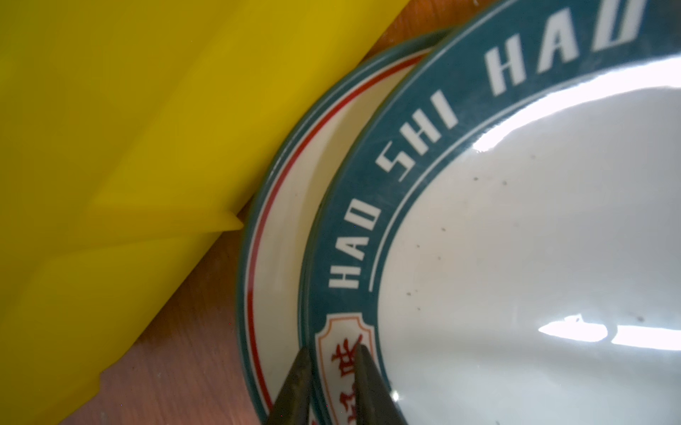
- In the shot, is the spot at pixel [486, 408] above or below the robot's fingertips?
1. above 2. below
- 2.
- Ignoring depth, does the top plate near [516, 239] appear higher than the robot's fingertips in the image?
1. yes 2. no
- 1.
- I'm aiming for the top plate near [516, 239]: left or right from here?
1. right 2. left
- 1.
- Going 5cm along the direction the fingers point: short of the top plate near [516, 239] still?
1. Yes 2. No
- 2.
